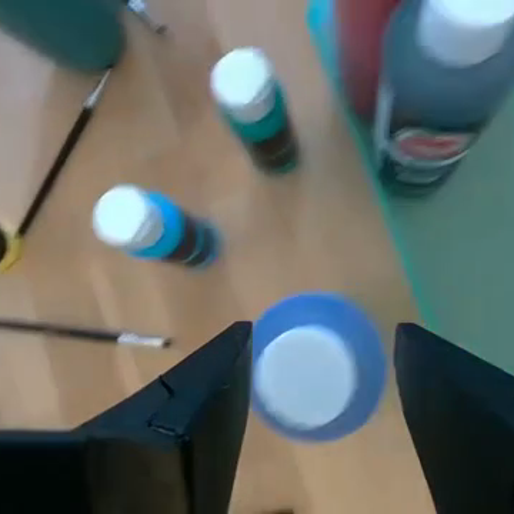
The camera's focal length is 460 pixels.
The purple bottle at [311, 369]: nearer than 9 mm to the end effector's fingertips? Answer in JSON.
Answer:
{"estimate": false}
